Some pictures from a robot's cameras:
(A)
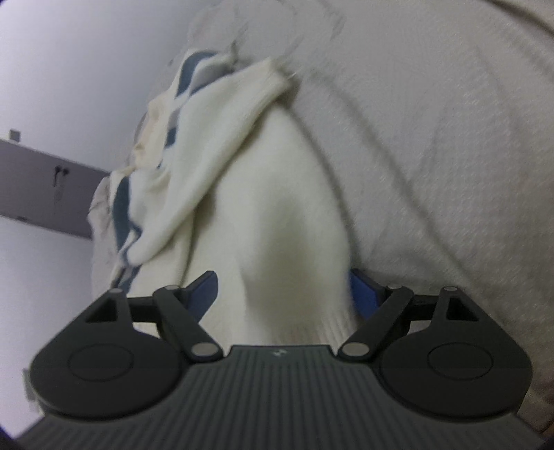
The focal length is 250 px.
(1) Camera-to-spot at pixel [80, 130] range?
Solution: The camera is 104.5 cm from the spot at pixel [80, 130].
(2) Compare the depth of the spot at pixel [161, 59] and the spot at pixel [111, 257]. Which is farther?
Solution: The spot at pixel [161, 59], it's more distant.
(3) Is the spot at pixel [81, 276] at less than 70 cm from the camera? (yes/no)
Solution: no
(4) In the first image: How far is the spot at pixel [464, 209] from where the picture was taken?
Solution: 11.0 cm or so.
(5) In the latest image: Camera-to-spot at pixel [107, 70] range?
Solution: It's about 86.1 cm away.
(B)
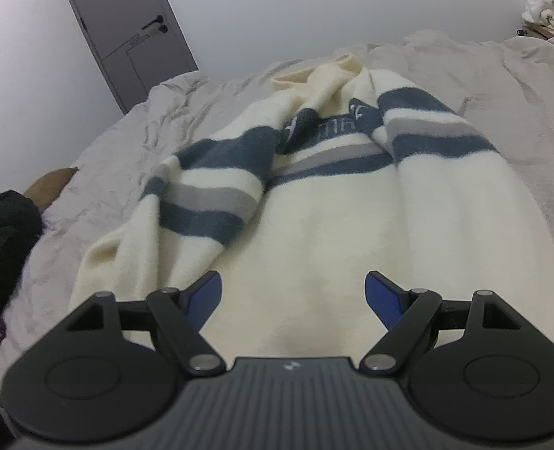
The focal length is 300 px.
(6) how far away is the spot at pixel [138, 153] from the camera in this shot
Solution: Maybe 62.1 cm.
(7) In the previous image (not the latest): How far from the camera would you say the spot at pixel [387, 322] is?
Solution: I'd say 6.7 cm.
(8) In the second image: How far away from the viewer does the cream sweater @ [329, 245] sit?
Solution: Close to 26.0 cm.
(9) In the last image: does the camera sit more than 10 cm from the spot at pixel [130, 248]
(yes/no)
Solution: yes
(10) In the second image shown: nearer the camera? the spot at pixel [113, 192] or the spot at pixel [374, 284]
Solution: The spot at pixel [374, 284], by the look of it.
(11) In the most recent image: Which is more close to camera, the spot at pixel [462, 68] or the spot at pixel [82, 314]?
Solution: The spot at pixel [82, 314], by the look of it.
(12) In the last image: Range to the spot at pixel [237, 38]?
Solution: 118.3 cm or so.
